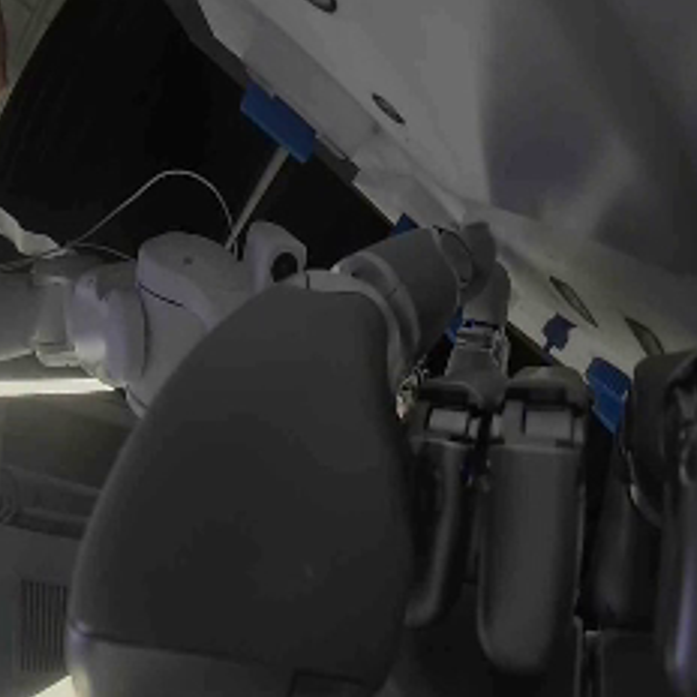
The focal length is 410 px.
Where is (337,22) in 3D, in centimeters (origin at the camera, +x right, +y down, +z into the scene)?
(-0.3, -6.7, 9.3)

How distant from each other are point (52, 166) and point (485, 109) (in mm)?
1447

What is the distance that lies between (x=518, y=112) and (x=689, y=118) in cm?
3.0

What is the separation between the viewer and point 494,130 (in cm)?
7.9

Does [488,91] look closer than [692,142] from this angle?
No

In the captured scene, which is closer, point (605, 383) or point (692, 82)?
point (692, 82)

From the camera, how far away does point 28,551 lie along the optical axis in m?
1.703

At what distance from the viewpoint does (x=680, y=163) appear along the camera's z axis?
0.165ft

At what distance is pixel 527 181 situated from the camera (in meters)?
0.088

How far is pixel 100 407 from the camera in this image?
2.470m

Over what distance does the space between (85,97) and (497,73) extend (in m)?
1.364

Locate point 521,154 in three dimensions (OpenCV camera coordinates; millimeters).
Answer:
(37, -33, 79)

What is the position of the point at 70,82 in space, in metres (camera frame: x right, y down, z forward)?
(-0.847, -0.631, 0.972)

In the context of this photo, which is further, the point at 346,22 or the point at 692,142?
the point at 346,22

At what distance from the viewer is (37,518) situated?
5.961 ft

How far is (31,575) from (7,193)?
5.142 feet

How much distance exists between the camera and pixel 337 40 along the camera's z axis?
105 millimetres

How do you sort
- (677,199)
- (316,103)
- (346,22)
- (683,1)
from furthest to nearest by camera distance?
(316,103) → (346,22) → (677,199) → (683,1)

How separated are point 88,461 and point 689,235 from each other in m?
2.834

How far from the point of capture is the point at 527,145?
7.3cm

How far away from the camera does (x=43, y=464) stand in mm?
1996

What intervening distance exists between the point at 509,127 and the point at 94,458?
9.262ft

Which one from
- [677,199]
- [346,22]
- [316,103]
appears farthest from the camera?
[316,103]
